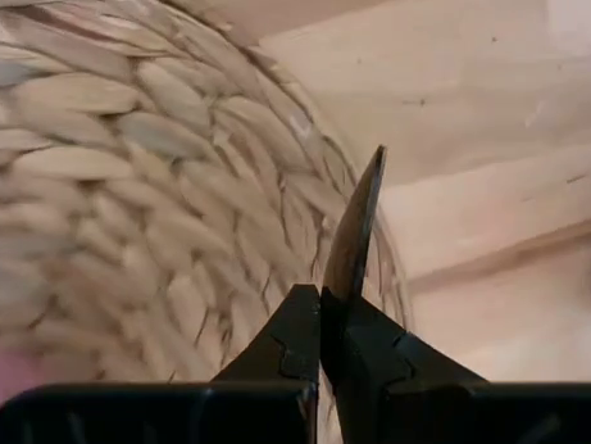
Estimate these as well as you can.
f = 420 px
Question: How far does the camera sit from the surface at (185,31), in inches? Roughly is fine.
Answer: 6 inches

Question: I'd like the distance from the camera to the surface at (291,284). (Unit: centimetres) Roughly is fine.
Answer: 17 centimetres

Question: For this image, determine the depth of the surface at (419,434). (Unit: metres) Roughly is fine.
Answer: 0.05 metres

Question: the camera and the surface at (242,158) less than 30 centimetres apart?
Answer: yes

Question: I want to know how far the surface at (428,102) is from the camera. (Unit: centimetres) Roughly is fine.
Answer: 18 centimetres

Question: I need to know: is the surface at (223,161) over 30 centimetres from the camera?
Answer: no

